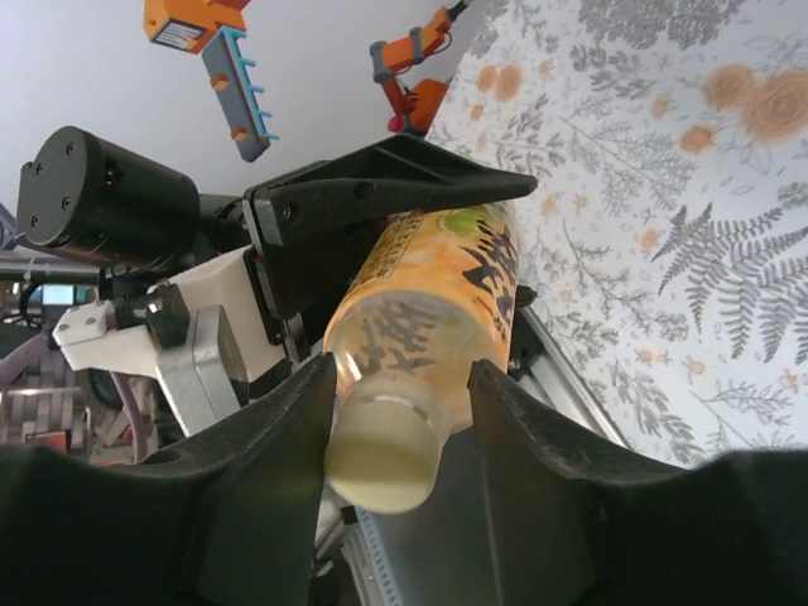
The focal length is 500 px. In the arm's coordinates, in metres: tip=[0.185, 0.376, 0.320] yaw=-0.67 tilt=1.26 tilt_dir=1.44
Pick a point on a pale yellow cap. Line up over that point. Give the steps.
Pale yellow cap: pixel (380, 471)
Where the gripper would land: (405, 364)
Gap right in the image ≈ 0.015 m, after correcting for the viewing angle (in raw pixels, the point is left of the landing spot)
Gap up in the image ≈ -0.027 m
Image right, in the arm's axes = (cos(yaw), sin(yaw)) = (cos(-0.67), sin(-0.67)) = (0.784, -0.621)
Image up, in the arm's axes = (-sin(yaw), cos(yaw)) = (0.621, 0.784)
Move = gap right * image right + gap up * image up = 0.015 * (0.784, -0.621) + (-0.027) * (0.621, 0.784) = (-0.005, -0.030) m
Target = tip + move = (0.185, 0.376) + (-0.005, -0.030) = (0.180, 0.346) m
Length of the move = sqrt((-0.005)^2 + (-0.030)^2) = 0.030 m
Lined up before moving (within 0.02 m)? 0.030 >= 0.02, so no
